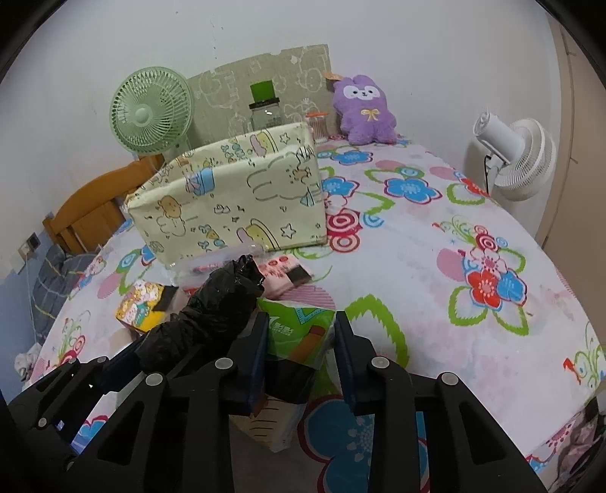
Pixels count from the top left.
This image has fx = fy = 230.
1. Need depth of the surface at (284, 368) from the camera. In cm, please. Round it. Write numbers in words.
Nine centimetres
2. Do you think the surface at (449, 151) or the surface at (297, 310) is closer to the camera?
The surface at (297, 310)
3. Report the depth value at the surface at (170, 310). In cm, please. Round it. Write numbers in words.
Seventeen centimetres
4. So which is further, the surface at (180, 180) or the surface at (280, 309)?
The surface at (180, 180)
